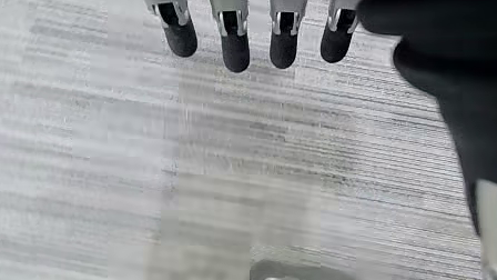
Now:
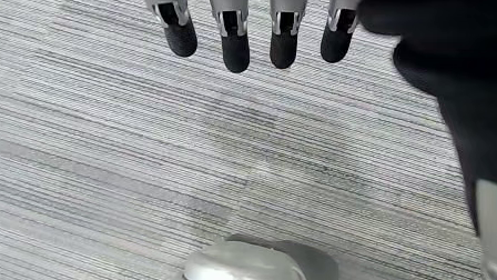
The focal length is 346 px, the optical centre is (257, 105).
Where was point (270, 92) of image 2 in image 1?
[276, 104]
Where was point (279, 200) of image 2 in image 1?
[299, 219]
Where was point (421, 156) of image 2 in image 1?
[439, 153]
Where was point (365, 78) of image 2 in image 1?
[374, 75]
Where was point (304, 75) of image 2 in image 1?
[310, 79]
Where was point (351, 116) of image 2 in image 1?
[364, 119]
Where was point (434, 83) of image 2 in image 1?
on the gripper
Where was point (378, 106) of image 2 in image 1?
[391, 104]
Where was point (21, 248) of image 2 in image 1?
out of view
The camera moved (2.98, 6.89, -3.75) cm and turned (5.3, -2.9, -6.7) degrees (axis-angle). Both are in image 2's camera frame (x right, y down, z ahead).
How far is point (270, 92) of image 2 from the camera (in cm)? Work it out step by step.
Match in image 1: (276, 104)
Lens distortion: small
With the camera's turn undone = (276, 104) rotated by (-5.3, 2.9, 6.7) degrees = (292, 139)
Shift in y = 139 - 92 = 47 px
Pixels from centre = 139 - 105 = 34 px
Depth = (focal length * move down - pixels from centre * move ahead) / shift = (346 * 6.89 - 34 * (-3.75)) / 47 = (2383.94 - (-127.5)) / 47 = 2511.44 / 47 = 53.4 cm
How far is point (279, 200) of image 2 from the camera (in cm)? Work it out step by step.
Match in image 1: (299, 219)
Lens distortion: small
With the camera's turn undone = (299, 219) rotated by (-5.3, 2.9, 6.7) degrees = (303, 262)
Shift in y = 262 - 200 = 62 px
Pixels from centre = 262 - 105 = 157 px
Depth = (focal length * move down - pixels from centre * move ahead) / shift = (346 * 6.89 - 157 * (-3.75)) / 62 = (2383.94 - (-588.75)) / 62 = 2972.69 / 62 = 47.9 cm
